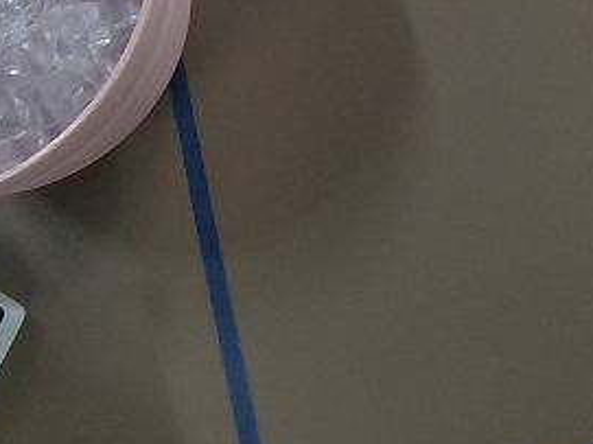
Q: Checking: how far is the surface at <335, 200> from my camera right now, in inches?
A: Around 18.4 inches
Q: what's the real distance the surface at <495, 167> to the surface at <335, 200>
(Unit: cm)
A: Around 7.5 centimetres
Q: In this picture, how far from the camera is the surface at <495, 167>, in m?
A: Around 0.443 metres
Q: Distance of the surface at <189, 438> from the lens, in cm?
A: Around 47.8 centimetres
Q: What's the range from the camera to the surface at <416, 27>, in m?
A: Around 0.464 metres
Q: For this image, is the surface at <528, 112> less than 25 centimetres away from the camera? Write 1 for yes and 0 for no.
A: 0
